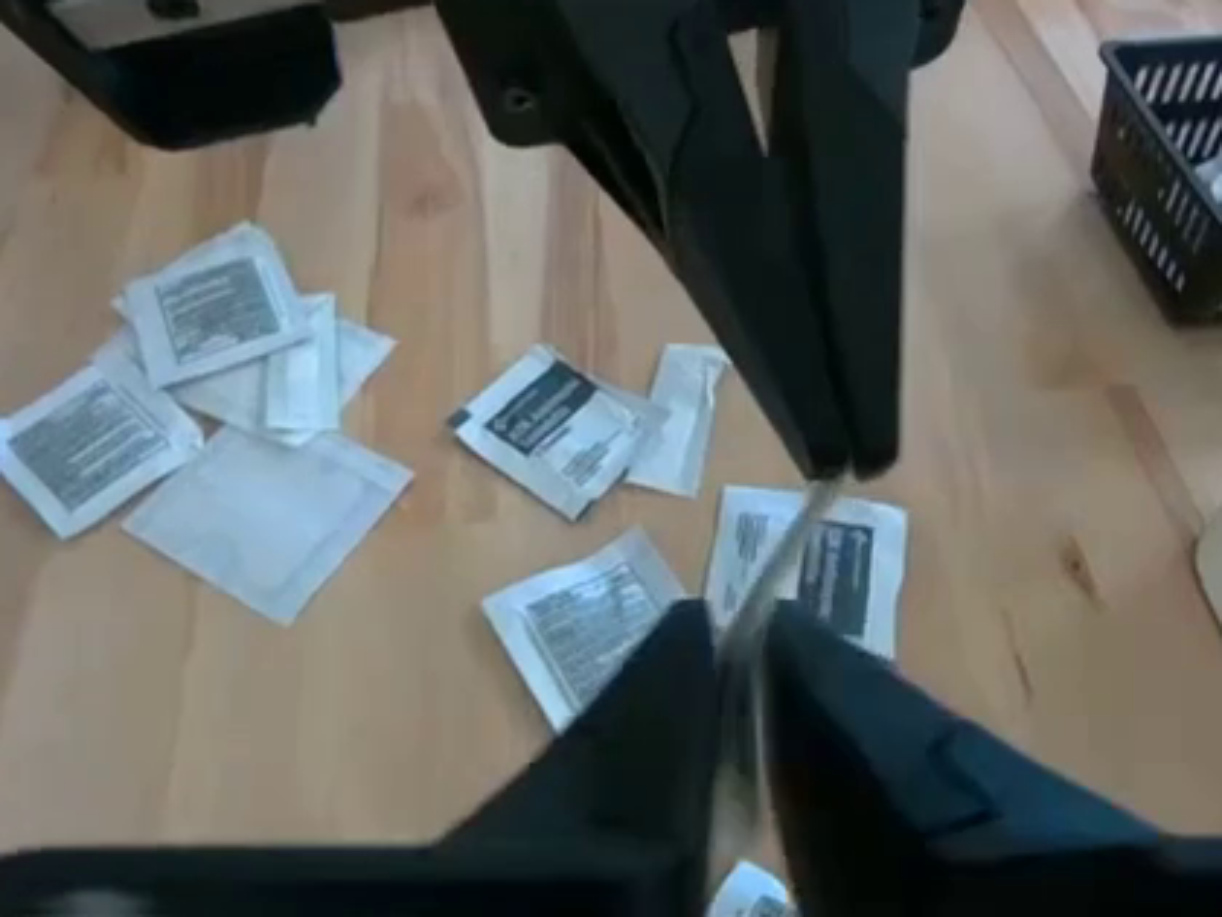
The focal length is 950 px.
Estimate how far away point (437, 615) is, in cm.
26.9
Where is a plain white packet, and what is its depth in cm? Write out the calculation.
Pixel: (574, 612)
Opposite edges: (516, 668), (670, 574)
Size in pixels = sqrt((670 - 516)^2 + (668 - 574)^2) = 180 px
Real size: about 5.1 cm
Distance = focal length * real size / size in pixels = 950 * 5.1 / 180 = 26.9 cm
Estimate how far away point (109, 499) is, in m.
0.285
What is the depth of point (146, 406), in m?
0.305
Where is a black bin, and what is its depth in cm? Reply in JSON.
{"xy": [1208, 97], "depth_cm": 36.6}
